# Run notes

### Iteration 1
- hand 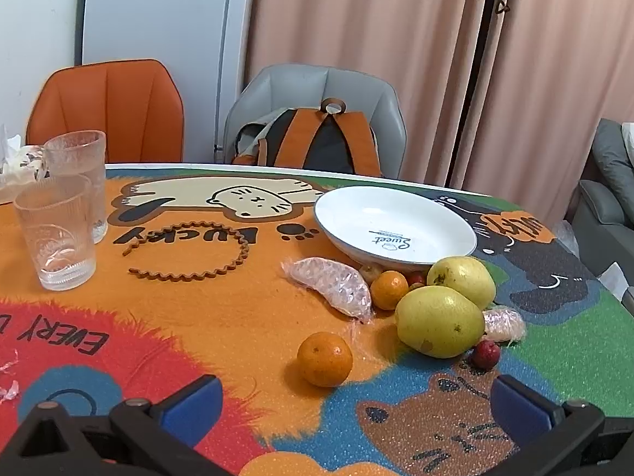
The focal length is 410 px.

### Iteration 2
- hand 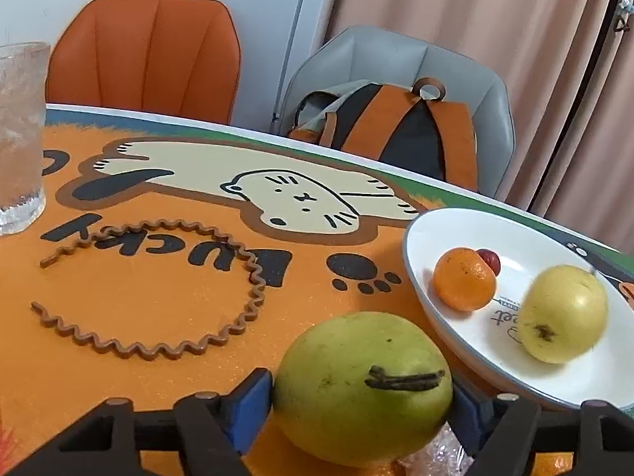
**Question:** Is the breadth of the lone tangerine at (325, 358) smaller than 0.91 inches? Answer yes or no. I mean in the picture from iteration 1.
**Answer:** No

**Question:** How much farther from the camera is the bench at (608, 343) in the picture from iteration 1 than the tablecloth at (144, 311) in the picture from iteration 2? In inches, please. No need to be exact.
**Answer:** 9 inches

